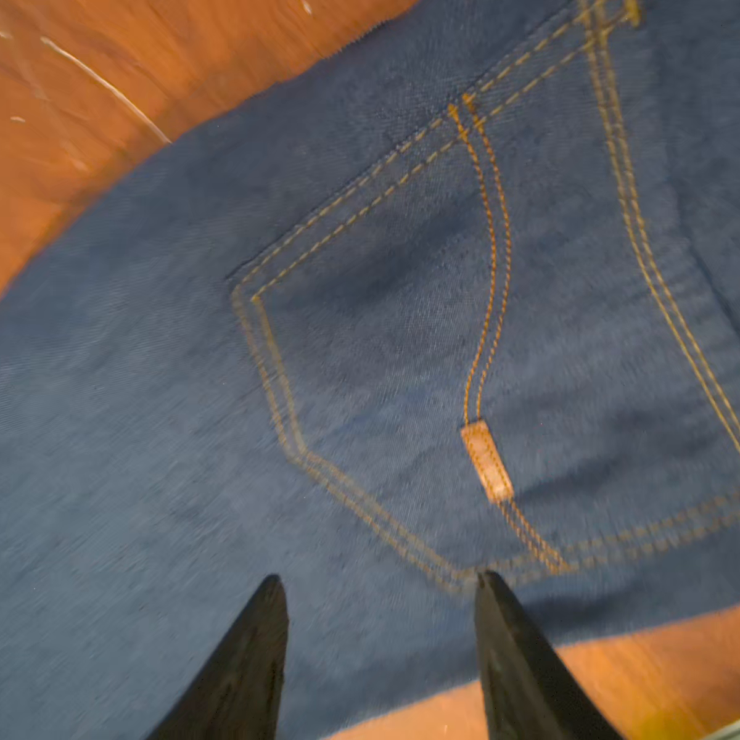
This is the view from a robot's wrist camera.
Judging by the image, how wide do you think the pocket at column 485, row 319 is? The pocket at column 485, row 319 measures 5.7 inches across.
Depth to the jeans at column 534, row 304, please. The distance from the camera to the jeans at column 534, row 304 is 5.3 inches.
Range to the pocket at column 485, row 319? The pocket at column 485, row 319 has a depth from the camera of 5.5 inches.
